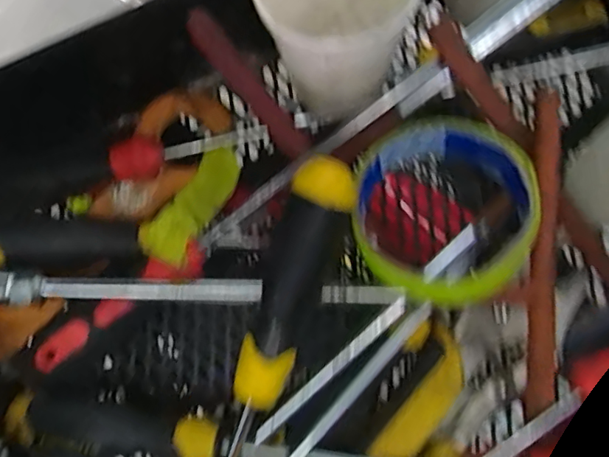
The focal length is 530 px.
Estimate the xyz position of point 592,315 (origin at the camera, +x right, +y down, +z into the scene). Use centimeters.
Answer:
(16.5, 5.0, 30.5)

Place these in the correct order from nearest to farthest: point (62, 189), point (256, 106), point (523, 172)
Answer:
1. point (523, 172)
2. point (256, 106)
3. point (62, 189)

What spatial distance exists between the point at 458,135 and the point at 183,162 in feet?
0.499

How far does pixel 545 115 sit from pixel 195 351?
0.725 feet

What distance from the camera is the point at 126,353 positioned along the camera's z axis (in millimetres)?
304

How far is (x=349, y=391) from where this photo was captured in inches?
10.57

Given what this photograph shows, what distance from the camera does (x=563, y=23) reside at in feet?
1.014

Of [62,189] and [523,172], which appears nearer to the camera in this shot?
[523,172]

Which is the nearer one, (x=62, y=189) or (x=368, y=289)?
(x=368, y=289)

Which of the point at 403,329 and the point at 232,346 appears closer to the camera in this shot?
the point at 403,329

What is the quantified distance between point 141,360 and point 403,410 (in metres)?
0.148

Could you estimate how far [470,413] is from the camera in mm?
275

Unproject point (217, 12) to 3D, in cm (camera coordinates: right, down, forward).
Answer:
(-4.2, -10.4, 25.6)

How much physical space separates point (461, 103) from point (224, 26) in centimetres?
12.1

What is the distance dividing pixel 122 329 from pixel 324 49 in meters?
0.192

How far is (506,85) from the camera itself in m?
0.260

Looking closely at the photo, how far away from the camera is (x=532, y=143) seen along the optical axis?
252 millimetres

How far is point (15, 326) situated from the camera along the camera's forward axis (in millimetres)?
286

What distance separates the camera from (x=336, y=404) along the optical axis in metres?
0.267

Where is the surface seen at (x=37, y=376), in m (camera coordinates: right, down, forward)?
(-0.157, 0.087, 0.313)

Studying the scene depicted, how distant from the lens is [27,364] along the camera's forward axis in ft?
1.022

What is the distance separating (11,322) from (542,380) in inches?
10.85

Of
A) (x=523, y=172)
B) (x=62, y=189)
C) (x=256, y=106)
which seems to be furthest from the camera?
(x=62, y=189)
